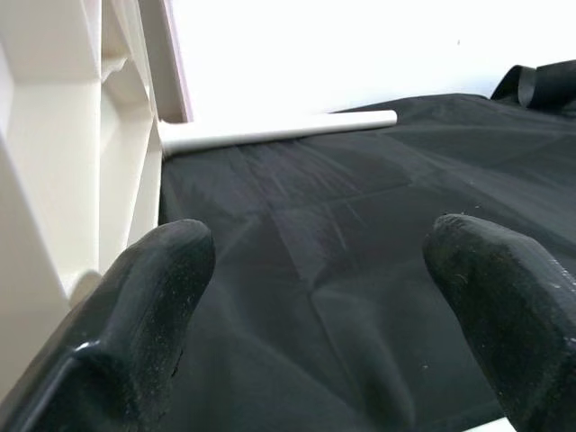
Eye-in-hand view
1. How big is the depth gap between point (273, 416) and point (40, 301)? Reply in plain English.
It's 0.064 m farther away.
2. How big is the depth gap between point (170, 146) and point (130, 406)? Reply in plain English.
It's 0.405 m farther away.
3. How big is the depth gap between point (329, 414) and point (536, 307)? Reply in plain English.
It's 0.090 m farther away.
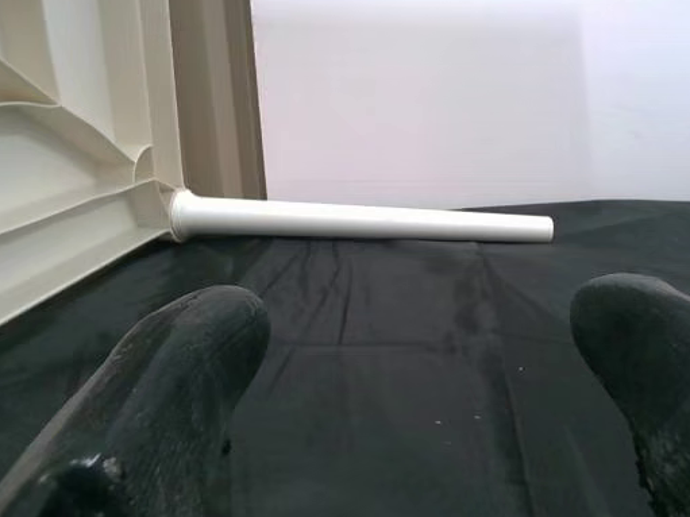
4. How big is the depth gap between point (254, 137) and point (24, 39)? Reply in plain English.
It's 0.299 m farther away.
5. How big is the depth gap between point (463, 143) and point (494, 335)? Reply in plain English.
It's 0.298 m farther away.
